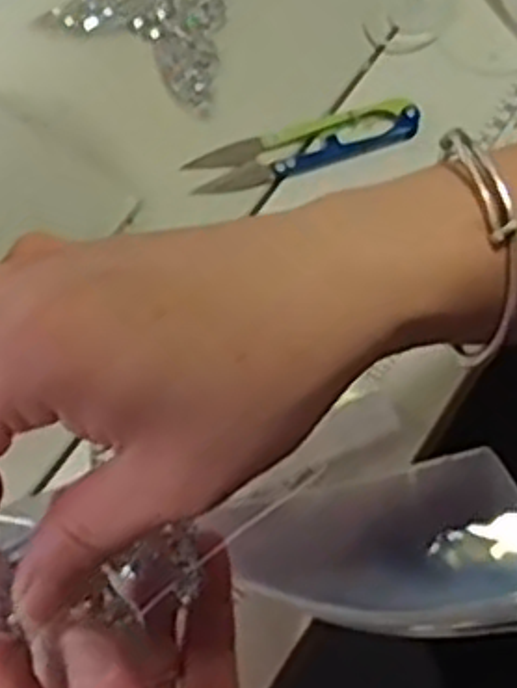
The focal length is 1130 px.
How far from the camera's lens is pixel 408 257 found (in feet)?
0.896

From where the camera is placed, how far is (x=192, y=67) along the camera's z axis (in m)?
0.499

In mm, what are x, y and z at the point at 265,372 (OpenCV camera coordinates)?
(2, 6, 260)

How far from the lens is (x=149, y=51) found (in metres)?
0.500

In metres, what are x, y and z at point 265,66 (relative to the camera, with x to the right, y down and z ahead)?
(0.003, -0.126, 0.502)

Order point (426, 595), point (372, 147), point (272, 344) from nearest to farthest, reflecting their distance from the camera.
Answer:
point (272, 344) < point (426, 595) < point (372, 147)

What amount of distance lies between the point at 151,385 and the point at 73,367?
0.018m

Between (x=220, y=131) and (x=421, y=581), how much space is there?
8.08 inches

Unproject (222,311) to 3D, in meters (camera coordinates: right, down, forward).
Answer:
(-0.008, -0.008, 0.258)

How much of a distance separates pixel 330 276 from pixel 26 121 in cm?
26.8

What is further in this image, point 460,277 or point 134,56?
point 134,56

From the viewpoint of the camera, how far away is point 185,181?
484 millimetres

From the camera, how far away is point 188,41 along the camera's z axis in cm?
50.0

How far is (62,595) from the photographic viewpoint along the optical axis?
0.291 m

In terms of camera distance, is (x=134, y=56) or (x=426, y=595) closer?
(x=426, y=595)

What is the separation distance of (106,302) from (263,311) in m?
0.035

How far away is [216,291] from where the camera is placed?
26.0 cm

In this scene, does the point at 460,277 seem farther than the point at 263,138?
No

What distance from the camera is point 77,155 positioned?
0.488 meters

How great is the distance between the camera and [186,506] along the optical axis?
0.274 m

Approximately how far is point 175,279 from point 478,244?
3.01 inches

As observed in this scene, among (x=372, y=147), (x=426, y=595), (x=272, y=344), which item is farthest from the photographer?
(x=372, y=147)
